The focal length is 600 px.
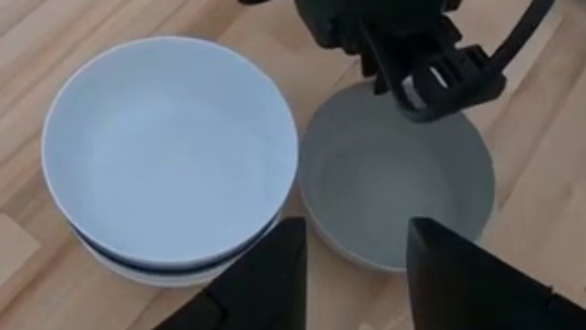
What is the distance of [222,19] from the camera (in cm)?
56.0

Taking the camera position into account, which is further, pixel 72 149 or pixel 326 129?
pixel 326 129

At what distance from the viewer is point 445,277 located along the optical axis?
3.25 inches

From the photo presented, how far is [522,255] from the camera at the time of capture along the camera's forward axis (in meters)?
0.515

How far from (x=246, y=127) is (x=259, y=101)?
2.1 cm

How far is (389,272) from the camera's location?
0.481 m

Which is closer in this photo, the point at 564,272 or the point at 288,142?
the point at 288,142

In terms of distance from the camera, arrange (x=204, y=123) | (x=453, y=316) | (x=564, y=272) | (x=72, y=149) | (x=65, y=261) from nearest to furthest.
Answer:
(x=453, y=316)
(x=72, y=149)
(x=204, y=123)
(x=65, y=261)
(x=564, y=272)

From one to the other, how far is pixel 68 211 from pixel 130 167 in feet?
0.173

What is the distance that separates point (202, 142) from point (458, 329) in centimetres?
34.3

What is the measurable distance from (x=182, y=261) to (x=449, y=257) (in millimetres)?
293

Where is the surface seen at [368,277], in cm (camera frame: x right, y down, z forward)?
(6.3, 9.2, 49.0)

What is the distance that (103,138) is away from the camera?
1.281 ft

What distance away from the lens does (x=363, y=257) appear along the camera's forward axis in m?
0.475

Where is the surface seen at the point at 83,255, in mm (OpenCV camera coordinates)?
(-161, 69, 462)

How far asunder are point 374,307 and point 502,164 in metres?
0.183

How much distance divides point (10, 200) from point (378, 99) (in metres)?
0.307

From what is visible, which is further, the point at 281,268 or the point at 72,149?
the point at 72,149

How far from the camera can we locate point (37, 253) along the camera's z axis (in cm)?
45.9

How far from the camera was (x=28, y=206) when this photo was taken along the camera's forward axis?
47.1 cm

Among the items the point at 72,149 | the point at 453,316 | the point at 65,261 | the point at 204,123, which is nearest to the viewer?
the point at 453,316

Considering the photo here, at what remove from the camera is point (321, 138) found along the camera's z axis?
49.2cm

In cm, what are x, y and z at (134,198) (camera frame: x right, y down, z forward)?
(-10.0, 2.1, 38.0)
